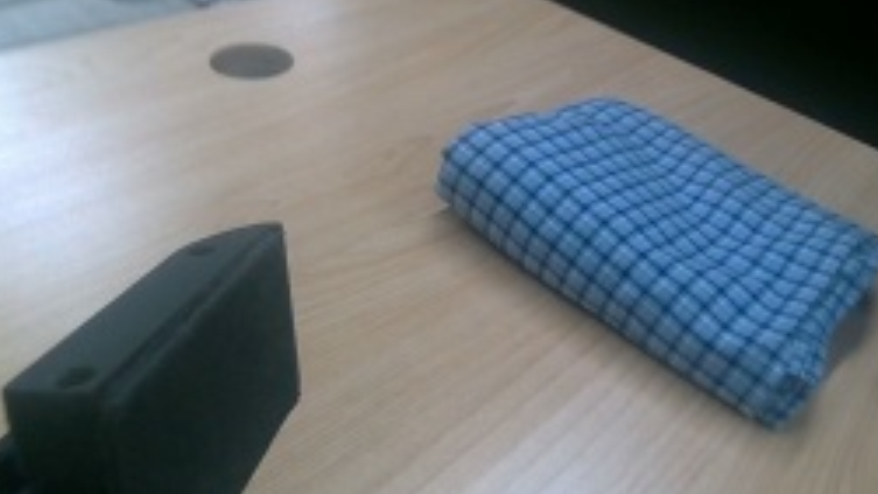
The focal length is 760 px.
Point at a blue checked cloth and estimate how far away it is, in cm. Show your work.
Position in the image: (708, 261)
Endpoints: (462, 133), (830, 335)
Span in the image = √((830 − 462)² + (335 − 133)²) = 420 px
Physical span ≈ 18.2 cm
Distance = focal length × physical span / span in the image = 760 × 18.2 / 420 = 32.9 cm
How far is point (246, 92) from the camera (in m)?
0.444
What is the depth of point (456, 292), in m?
0.334
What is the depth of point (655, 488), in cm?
26.8
